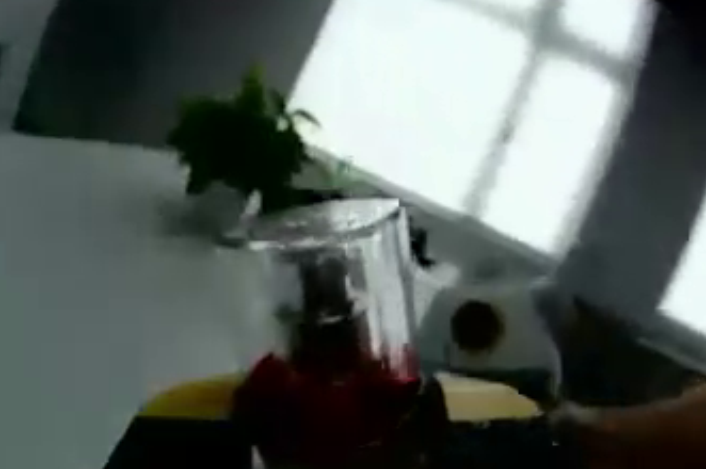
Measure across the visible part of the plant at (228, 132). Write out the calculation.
Physical size ≈ 30.9 cm
Opposite edges: (180, 121), (305, 150)
Size in pixels = √((305 - 180)² + (150 - 121)²) = 128 px
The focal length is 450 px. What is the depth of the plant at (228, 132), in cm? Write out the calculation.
Distance from the camera = focal length × physical size / size in pixels = 450 × 30.9 / 128 = 108.6 cm
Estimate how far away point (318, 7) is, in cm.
245.3
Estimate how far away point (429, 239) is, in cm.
231.0
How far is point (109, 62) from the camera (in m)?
2.80
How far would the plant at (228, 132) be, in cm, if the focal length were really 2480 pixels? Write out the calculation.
Distance from the camera = focal length × physical size / size in pixels = 2480 × 30.9 / 128 = 598.7 cm
